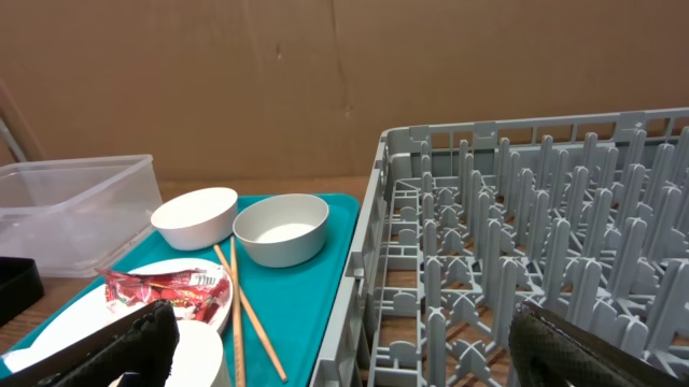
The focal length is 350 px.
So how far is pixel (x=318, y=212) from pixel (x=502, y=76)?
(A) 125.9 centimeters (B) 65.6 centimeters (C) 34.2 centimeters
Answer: C
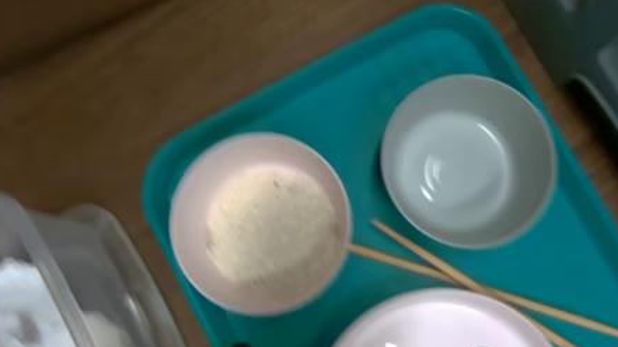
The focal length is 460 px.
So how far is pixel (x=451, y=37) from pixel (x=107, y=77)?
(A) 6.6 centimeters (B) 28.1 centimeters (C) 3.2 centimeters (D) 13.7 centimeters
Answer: B
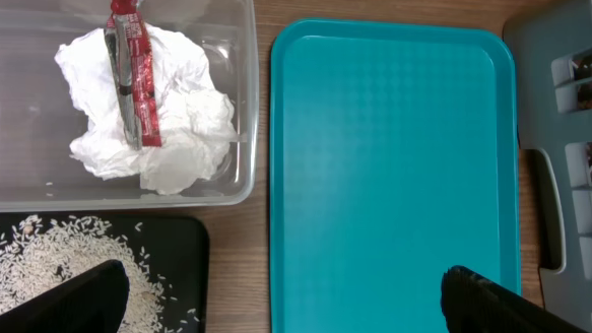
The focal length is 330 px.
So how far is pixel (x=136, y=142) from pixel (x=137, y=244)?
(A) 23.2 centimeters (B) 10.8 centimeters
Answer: B
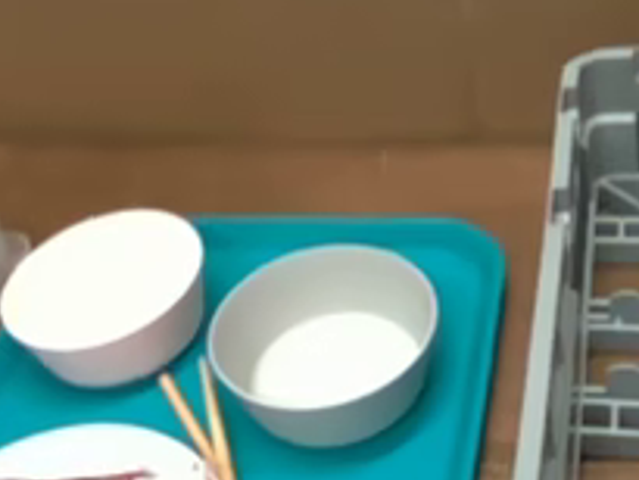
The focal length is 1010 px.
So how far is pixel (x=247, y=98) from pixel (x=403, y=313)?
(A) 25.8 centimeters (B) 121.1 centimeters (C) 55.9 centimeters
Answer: A
